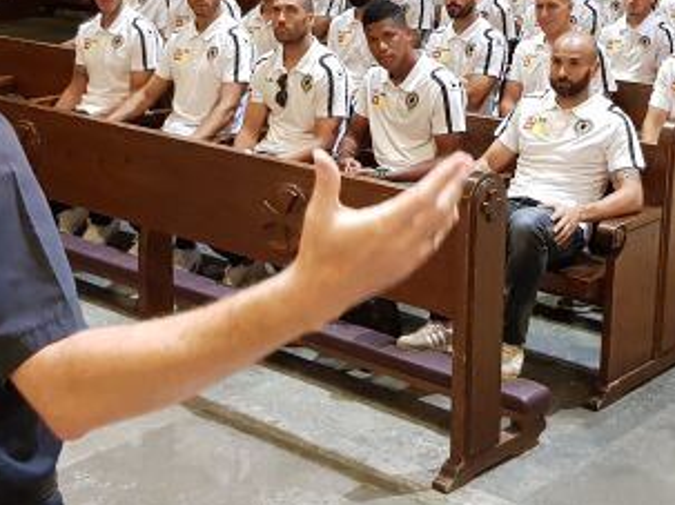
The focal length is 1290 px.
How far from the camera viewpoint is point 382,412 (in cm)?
438

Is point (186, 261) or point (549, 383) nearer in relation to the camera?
point (549, 383)

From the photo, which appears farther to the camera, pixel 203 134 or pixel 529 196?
pixel 203 134

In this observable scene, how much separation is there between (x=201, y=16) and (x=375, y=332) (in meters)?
2.35

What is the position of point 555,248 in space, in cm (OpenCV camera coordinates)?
(75, -2, 446)

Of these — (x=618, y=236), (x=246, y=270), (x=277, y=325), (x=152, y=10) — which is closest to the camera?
(x=277, y=325)

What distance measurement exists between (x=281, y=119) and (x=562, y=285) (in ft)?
5.42

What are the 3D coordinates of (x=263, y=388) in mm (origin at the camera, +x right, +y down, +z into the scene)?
(-258, 476, 4569)

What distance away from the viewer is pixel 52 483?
1513 millimetres

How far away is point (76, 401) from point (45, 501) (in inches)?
13.6

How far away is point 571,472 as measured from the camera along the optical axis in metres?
3.98

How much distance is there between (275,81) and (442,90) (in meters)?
0.87

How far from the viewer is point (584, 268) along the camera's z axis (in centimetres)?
459

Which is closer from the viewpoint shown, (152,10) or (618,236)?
(618,236)

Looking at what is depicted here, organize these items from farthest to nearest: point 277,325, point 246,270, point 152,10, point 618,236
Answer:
1. point 152,10
2. point 246,270
3. point 618,236
4. point 277,325

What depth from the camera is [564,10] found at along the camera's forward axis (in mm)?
5986

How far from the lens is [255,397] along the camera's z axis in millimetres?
4492

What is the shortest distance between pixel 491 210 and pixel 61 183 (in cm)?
228

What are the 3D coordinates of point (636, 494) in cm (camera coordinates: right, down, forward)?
(88, 71, 383)

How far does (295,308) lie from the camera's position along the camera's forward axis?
1197 mm

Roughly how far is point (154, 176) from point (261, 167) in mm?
651

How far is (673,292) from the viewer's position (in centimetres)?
474

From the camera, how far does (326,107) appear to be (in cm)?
548
